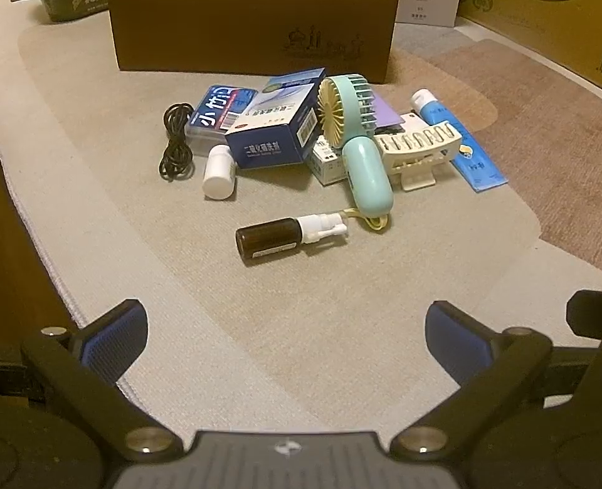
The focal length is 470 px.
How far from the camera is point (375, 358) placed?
0.312 metres

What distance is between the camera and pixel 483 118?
50.4 centimetres

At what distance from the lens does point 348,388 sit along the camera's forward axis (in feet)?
0.976

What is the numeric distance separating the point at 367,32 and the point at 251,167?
0.222 m

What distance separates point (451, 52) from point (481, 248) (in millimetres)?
368

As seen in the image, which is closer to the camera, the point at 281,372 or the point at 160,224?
the point at 281,372

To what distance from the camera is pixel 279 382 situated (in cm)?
29.8

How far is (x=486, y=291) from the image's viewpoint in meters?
0.350

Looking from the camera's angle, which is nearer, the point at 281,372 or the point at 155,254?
the point at 281,372

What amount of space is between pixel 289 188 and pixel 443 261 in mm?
148

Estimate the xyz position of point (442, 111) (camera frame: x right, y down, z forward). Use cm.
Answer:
(15.2, -13.9, 46.8)

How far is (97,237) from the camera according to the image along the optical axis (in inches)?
14.42

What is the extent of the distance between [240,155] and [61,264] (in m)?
0.181

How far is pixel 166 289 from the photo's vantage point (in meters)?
0.339

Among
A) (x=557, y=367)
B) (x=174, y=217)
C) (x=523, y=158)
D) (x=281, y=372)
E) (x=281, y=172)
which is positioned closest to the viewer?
(x=557, y=367)

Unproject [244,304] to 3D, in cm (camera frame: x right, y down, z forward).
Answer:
(-4.1, 4.4, 33.5)

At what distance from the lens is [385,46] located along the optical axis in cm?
49.8
